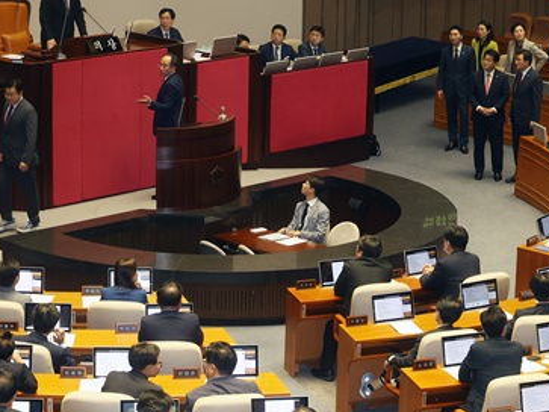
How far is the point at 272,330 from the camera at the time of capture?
11.6 m

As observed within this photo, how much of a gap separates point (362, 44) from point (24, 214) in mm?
7620

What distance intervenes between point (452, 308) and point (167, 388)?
1939 mm

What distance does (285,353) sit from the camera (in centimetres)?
1086

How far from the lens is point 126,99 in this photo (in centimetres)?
1365

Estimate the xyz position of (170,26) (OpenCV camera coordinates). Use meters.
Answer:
(-1.07, -1.83, 14.99)

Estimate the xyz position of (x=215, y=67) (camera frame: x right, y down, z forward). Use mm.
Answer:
(-576, -1351, 14346)

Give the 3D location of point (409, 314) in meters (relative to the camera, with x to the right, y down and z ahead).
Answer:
(0.91, 0.73, 9.91)

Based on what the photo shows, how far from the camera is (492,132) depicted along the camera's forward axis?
1541cm

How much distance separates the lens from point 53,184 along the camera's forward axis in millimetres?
13339

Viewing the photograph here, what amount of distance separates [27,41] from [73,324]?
5109mm

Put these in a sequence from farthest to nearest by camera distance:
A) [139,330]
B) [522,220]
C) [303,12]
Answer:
[303,12] → [522,220] → [139,330]

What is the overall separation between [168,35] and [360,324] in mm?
5928

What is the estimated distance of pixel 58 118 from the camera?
13197 mm

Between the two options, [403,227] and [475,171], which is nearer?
[403,227]

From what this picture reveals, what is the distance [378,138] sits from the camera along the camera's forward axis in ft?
56.9

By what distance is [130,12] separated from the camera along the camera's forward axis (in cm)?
1678

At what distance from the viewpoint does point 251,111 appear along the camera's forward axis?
1488 cm

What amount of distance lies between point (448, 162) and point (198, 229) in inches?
166

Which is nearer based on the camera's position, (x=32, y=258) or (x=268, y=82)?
(x=32, y=258)

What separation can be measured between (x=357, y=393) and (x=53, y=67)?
4.72 metres

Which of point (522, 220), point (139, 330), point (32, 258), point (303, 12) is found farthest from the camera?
point (303, 12)

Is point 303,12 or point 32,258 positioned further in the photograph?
point 303,12
